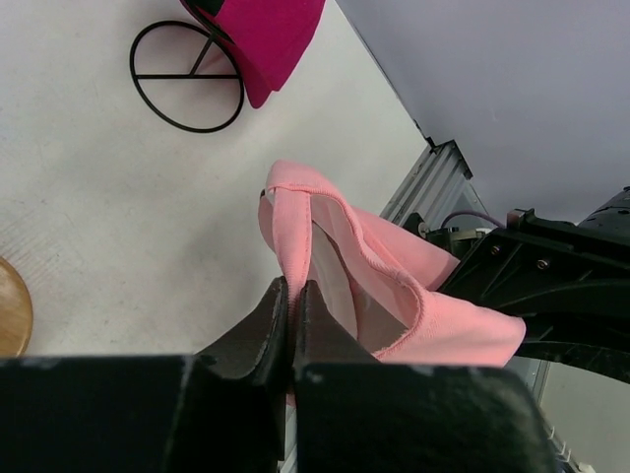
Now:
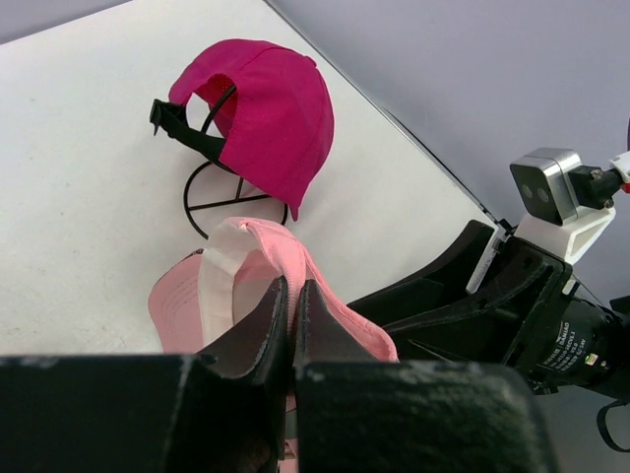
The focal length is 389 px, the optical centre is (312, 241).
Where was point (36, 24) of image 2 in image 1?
out of view
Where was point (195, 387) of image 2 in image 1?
on the gripper
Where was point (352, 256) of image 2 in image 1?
[304, 154]
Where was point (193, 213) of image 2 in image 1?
[142, 82]
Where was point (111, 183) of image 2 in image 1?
[35, 25]
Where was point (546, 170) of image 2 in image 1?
moved
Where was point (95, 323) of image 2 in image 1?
[33, 196]
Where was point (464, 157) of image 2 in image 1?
[408, 70]
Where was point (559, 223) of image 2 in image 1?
moved
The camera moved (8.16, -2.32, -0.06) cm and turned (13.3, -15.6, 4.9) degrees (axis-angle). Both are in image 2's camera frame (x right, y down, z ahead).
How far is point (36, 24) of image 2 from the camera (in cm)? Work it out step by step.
Match in image 1: out of view, so can't triangulate
Estimated depth ≈ 52.8 cm
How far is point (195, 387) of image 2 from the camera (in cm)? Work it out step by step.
Match in image 1: it moves with the camera, so can't triangulate
Estimated depth ≈ 3.5 cm
